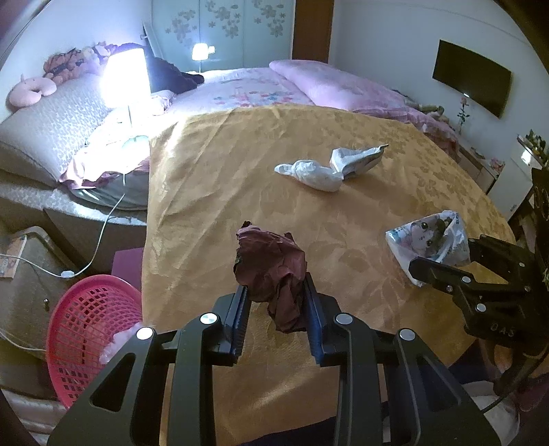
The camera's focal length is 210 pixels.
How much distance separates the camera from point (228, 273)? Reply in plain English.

Along the camera's viewing axis, point (228, 273) is 15.4cm out.

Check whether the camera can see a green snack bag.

No.

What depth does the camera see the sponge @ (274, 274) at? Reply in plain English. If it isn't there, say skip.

skip

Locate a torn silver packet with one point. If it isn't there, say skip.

(357, 160)

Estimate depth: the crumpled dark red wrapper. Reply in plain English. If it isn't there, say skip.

Measured from the camera, the crumpled dark red wrapper is 10.6cm away.

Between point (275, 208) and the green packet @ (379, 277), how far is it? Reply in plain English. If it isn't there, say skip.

skip

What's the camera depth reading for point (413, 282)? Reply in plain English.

The distance between the camera and point (413, 282) comes out to 14.2cm.

